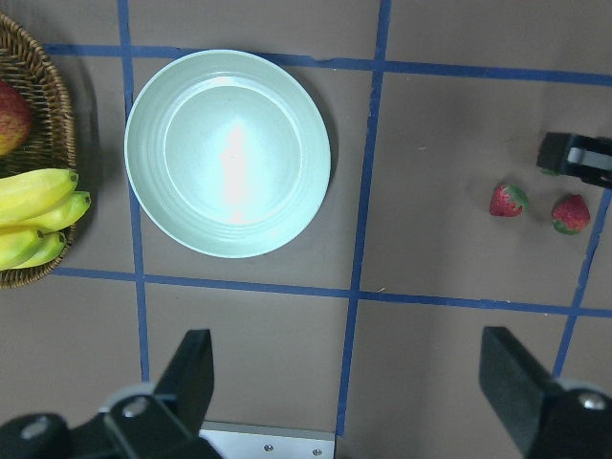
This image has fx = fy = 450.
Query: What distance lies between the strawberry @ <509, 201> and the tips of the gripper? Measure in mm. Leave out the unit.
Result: 315
